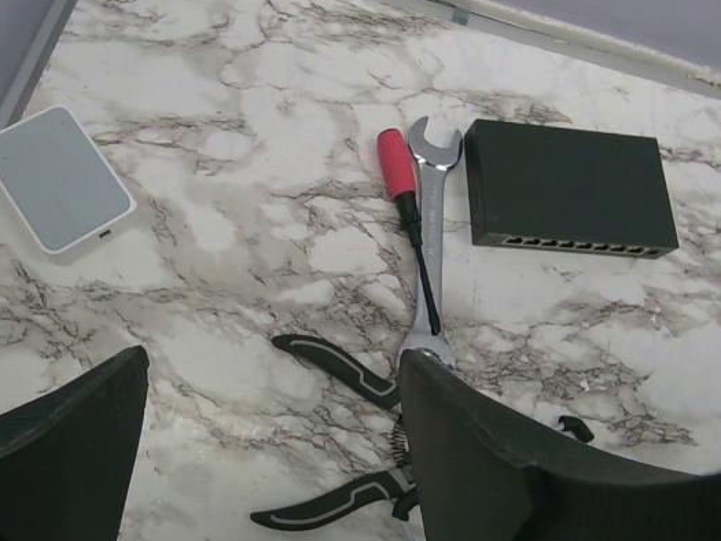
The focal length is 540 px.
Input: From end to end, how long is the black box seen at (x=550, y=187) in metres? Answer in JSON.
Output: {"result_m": 0.161}
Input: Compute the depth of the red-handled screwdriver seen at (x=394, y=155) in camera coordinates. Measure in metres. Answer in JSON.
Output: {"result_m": 0.417}
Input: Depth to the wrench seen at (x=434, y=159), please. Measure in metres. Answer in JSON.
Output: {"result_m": 0.430}
